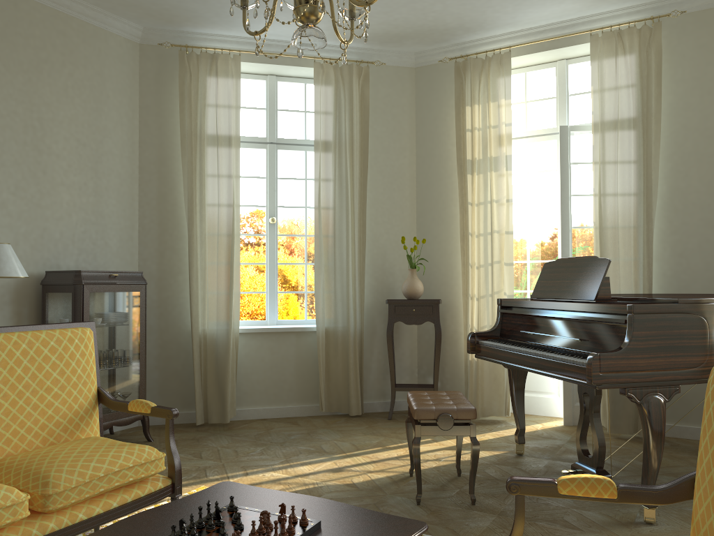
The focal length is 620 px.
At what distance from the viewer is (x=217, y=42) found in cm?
581

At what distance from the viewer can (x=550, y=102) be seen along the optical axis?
19.6 feet

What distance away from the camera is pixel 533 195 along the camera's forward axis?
6030mm

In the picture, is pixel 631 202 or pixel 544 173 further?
pixel 544 173

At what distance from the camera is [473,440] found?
11.6 ft

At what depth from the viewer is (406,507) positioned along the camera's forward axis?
3.51m

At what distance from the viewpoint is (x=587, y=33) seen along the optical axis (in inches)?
217

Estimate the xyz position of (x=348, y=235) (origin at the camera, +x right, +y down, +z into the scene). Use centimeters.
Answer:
(-8, -31, 592)

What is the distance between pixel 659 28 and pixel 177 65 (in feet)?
13.8

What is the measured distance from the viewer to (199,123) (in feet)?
18.6

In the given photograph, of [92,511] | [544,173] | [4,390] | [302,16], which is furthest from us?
[544,173]

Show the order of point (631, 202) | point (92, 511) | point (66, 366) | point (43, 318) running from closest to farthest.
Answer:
point (92, 511)
point (66, 366)
point (43, 318)
point (631, 202)

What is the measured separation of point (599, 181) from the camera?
519 centimetres

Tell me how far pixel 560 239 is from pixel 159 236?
365 cm

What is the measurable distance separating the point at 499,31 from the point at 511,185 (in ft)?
4.72

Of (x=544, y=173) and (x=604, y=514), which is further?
(x=544, y=173)

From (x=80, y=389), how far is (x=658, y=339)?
9.57 feet

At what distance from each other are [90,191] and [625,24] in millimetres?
4708

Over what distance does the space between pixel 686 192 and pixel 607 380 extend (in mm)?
2678

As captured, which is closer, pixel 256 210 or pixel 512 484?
pixel 512 484

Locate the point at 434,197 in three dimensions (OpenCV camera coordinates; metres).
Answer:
(0.78, -0.71, 6.22)

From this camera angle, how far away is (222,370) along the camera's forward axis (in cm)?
554

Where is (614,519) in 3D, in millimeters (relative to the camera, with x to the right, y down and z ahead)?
(1383, 1349, 3319)
